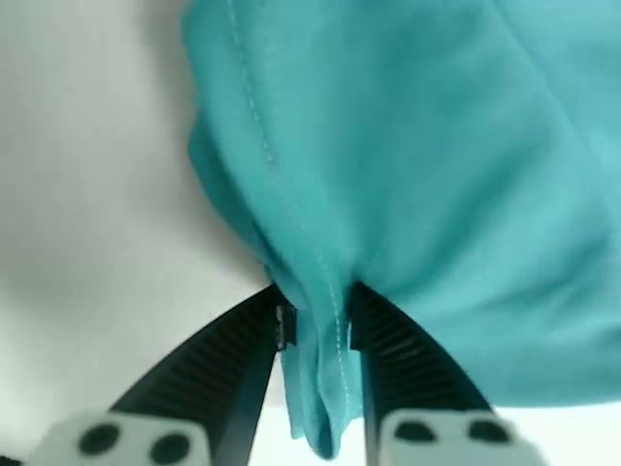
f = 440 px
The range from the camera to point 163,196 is 110 millimeters.
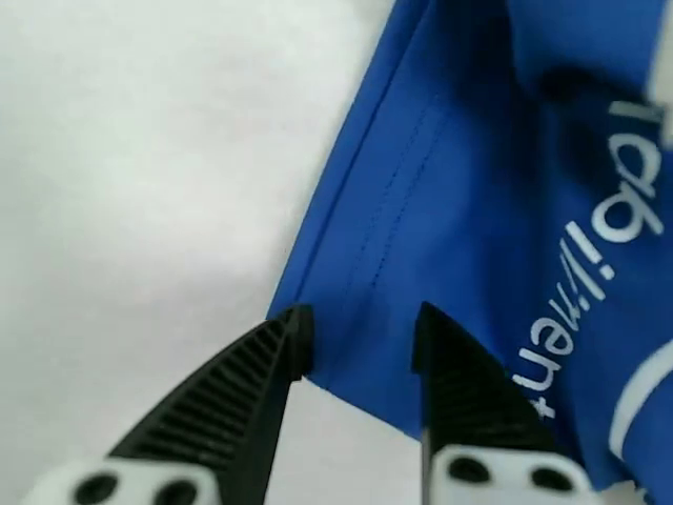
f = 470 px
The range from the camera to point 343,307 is 146 millimeters.
